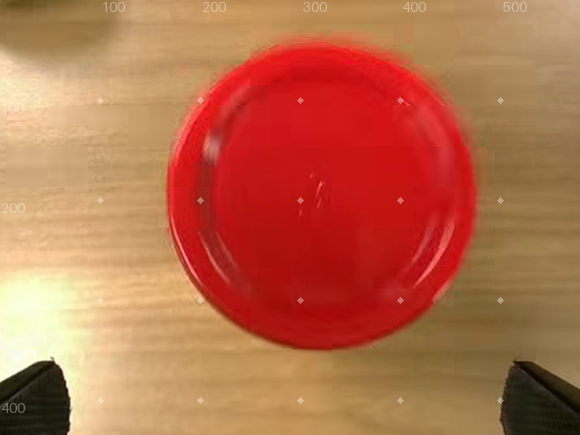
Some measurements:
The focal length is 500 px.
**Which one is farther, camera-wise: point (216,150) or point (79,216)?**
point (79,216)

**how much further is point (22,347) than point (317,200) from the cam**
10.8 cm

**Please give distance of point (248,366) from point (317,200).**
13.0 cm

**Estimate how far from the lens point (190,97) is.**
21.3 cm

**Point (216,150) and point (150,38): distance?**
14.1 cm

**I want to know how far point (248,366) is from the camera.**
20.7 cm

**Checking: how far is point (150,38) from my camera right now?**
21.4 cm

